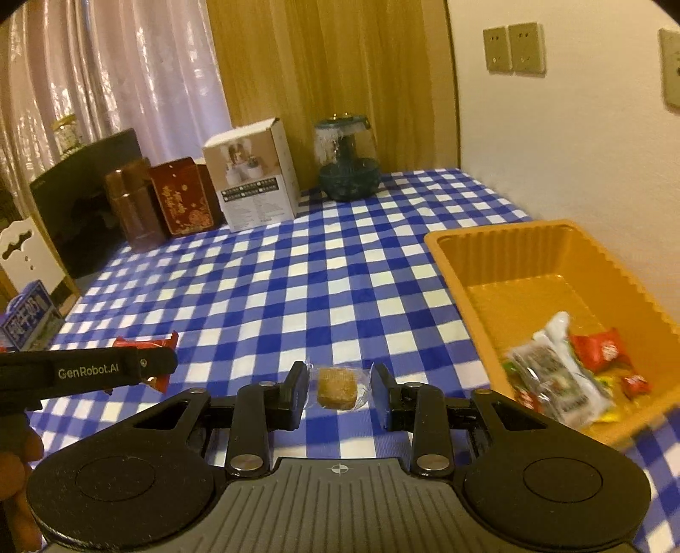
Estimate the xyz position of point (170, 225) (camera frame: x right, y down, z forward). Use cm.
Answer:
(-36.1, -14.8, 60.6)

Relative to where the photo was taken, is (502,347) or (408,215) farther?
(408,215)

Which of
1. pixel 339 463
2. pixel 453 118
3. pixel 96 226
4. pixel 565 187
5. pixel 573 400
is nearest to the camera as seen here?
pixel 339 463

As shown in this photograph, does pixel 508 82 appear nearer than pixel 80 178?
Yes

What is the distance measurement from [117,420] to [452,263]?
420 millimetres

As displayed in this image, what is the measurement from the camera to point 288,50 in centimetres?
50.7

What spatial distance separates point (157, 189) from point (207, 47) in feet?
3.47

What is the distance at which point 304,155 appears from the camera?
0.65 metres

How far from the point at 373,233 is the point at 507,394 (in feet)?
1.20

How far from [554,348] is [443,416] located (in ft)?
0.76

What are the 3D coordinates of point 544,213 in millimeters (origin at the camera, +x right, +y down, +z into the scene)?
(340, -133, 434)

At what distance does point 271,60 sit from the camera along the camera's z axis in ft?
1.69

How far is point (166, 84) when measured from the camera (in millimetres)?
1116

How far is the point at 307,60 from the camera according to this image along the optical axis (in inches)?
20.69

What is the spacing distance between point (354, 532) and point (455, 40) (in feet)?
2.62

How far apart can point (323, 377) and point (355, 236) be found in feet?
1.27

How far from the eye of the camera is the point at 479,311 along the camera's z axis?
323 mm

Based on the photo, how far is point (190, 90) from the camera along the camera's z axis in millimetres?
1166

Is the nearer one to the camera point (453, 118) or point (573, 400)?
point (573, 400)

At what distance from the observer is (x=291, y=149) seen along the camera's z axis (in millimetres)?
641

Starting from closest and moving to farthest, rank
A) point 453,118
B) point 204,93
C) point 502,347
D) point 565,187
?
point 502,347
point 565,187
point 453,118
point 204,93

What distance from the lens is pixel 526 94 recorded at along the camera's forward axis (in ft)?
1.22

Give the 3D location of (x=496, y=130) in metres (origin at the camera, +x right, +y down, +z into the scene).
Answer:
(0.306, -0.317, 0.505)
